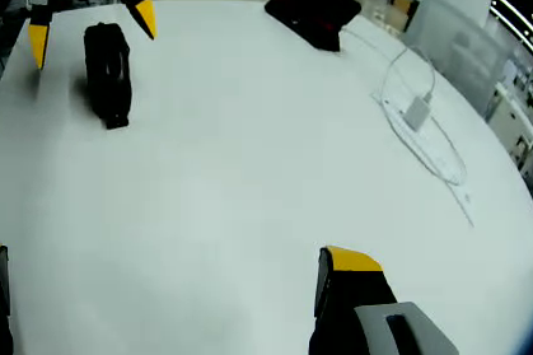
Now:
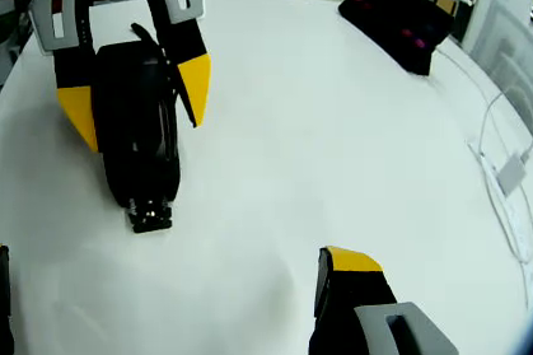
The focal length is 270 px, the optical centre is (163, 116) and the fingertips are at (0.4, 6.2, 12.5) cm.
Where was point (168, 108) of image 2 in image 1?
[124, 57]
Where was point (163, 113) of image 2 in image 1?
[122, 58]
